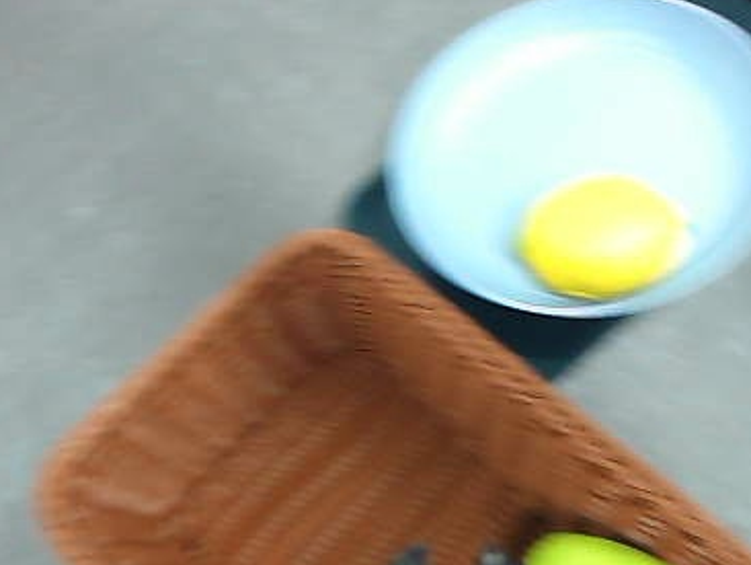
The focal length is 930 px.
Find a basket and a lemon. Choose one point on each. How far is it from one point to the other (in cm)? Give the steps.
Basket: at (271, 432), depth ≈ 47.3 cm
Lemon: at (604, 237), depth ≈ 42.5 cm
Difference across the image ≈ 18.5 cm
Depth difference = 47.3 − 42.5 = 4.8 cm
Total distance = √(difference across the image² + depth difference²) = √(18.5² + 4.8²) = 19.1 cm
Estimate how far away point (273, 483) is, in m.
0.460
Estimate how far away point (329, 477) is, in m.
0.456
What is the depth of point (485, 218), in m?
0.504
